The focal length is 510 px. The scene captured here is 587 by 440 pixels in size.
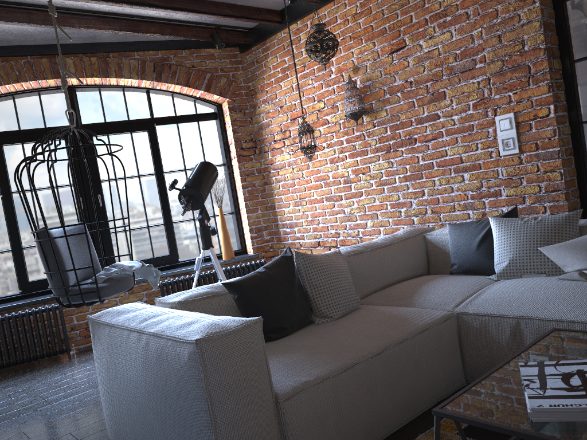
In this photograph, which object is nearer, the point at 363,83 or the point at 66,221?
the point at 363,83

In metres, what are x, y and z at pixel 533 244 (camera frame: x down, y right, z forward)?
(0.11, 1.27, 2.69)

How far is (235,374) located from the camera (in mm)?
1600

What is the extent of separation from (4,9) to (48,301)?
2.36 meters

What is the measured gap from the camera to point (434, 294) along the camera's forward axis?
8.86 ft

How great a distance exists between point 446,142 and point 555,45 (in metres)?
0.88

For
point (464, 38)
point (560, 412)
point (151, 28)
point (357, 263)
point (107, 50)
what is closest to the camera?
point (560, 412)

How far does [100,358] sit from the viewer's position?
7.20ft

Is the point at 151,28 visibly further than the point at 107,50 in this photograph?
No

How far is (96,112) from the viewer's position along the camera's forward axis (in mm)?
40079

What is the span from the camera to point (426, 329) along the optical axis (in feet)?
7.48

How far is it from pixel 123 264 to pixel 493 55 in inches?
109

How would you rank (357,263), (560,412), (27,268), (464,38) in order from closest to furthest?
1. (560,412)
2. (357,263)
3. (464,38)
4. (27,268)

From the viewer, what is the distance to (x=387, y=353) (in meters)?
2.09

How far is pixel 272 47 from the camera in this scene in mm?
4850

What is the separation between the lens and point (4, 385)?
379cm

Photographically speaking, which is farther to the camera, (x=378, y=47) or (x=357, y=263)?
(x=378, y=47)

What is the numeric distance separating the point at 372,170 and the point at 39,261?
39.6m

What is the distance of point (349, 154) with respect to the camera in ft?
14.2

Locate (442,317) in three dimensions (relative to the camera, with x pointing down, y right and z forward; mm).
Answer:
(442, 697, 2381)

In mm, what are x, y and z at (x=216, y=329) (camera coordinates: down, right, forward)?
(342, -249, 1643)

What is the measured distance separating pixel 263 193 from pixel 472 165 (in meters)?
2.37

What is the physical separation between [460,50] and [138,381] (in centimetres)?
289
